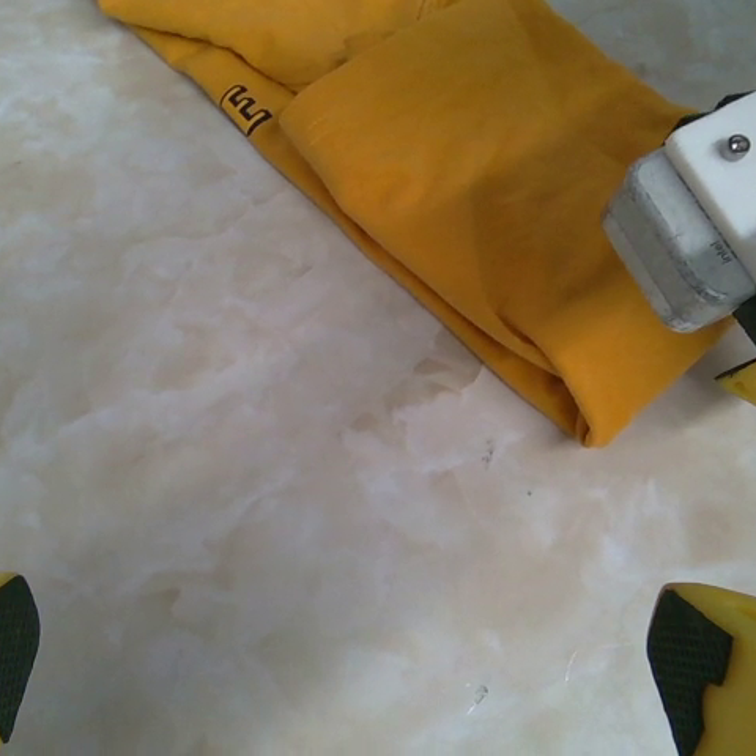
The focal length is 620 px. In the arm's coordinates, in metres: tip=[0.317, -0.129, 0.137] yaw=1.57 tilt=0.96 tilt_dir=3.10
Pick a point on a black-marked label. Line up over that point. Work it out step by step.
Black-marked label: pixel (248, 107)
Going straight down, the gripper lands at: (318, 670)
Gap right in the image: about -0.041 m
Gap up in the image: about 0.251 m
Image right, in the arm's axes = (cos(yaw), sin(yaw)) = (cos(1.57), sin(1.57)) = (0.001, 1.000)
Image up, in the arm's axes = (-sin(yaw), cos(yaw)) = (-1.000, 0.001)
Move = gap right * image right + gap up * image up = -0.041 * (0.001, 1.000) + 0.251 * (-1.000, 0.001) = (-0.251, -0.041) m
Target = tip + move = (0.317, -0.129) + (-0.251, -0.041) = (0.066, -0.170) m
Distance to move = sqrt((-0.251)^2 + (-0.041)^2) = 0.254 m
Lined up to begin with (within 0.02 m)? 0.254 >= 0.02, so no
